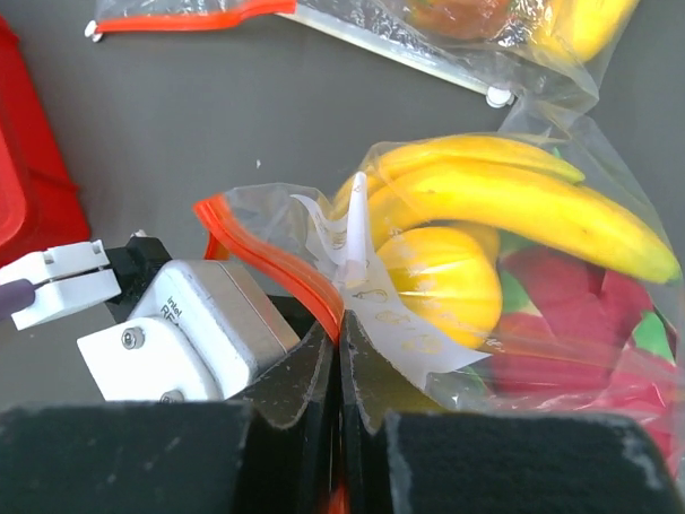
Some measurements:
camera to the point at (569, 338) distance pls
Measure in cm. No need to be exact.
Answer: That's 25 centimetres.
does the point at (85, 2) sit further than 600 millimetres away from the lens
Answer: No
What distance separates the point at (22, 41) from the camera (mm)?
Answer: Roughly 426 millimetres.
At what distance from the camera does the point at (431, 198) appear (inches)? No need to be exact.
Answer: 10 inches or so.
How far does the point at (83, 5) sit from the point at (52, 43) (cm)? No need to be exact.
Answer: They're about 5 centimetres apart.
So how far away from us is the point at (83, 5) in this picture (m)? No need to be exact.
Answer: That's 0.42 metres.
